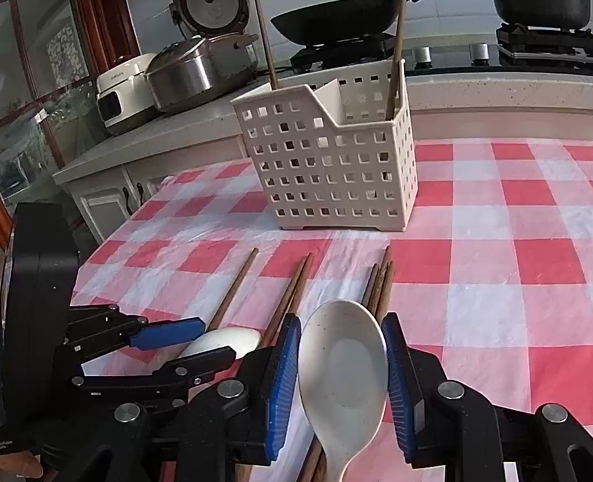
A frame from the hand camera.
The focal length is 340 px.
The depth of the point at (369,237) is 317 millimeters.
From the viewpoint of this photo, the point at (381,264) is 282 millimeters away.
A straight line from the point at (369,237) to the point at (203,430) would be 270 millimeters long.
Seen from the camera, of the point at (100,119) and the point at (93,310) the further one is the point at (100,119).
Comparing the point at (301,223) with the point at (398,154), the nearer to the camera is the point at (398,154).
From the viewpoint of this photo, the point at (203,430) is 66 millimeters away.
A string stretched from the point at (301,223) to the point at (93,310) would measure 219 millimeters.
